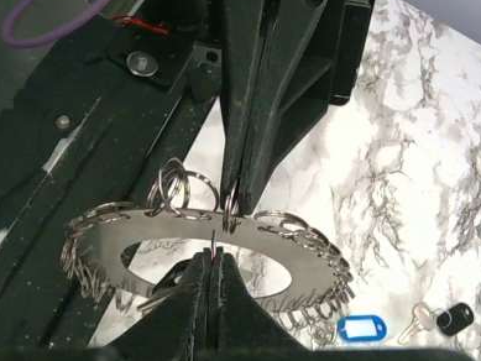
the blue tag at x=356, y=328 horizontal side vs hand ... right
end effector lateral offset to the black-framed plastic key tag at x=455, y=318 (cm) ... 22 right
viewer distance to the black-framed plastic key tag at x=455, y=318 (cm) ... 46
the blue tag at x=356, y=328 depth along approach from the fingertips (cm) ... 10
